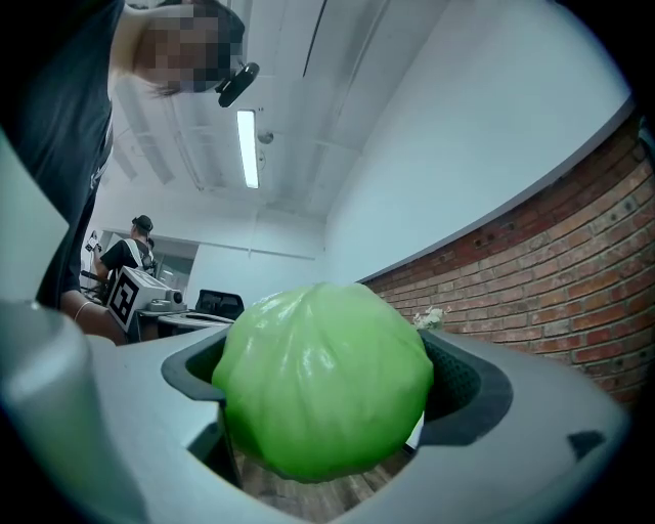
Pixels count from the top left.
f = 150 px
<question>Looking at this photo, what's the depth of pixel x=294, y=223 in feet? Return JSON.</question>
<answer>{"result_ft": 10.5}</answer>
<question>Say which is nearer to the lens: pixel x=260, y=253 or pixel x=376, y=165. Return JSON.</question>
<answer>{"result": "pixel x=376, y=165"}</answer>
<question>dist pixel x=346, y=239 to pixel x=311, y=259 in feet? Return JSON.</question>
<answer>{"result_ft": 3.7}</answer>
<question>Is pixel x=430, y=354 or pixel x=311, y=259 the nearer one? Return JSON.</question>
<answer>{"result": "pixel x=430, y=354"}</answer>
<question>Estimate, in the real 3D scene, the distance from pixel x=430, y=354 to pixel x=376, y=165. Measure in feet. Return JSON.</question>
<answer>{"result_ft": 6.0}</answer>
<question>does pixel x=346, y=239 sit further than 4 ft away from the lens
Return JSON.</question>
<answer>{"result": true}</answer>
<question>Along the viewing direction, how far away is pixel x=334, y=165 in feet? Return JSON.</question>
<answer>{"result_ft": 7.1}</answer>
